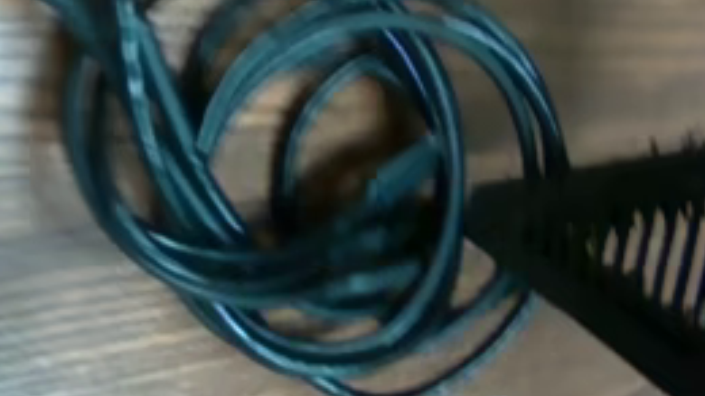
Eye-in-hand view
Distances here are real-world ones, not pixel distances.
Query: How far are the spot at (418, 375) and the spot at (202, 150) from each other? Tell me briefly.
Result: Somewhere around 0.111 meters.
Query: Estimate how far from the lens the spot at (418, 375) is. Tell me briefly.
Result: 0.276 meters, roughly.
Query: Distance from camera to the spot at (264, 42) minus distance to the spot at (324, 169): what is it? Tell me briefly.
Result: Something like -0.035 meters.
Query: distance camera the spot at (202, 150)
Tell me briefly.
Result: I'd say 0.204 meters.
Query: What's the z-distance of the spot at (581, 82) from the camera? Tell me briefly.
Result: The camera is 0.297 meters from the spot at (581, 82).
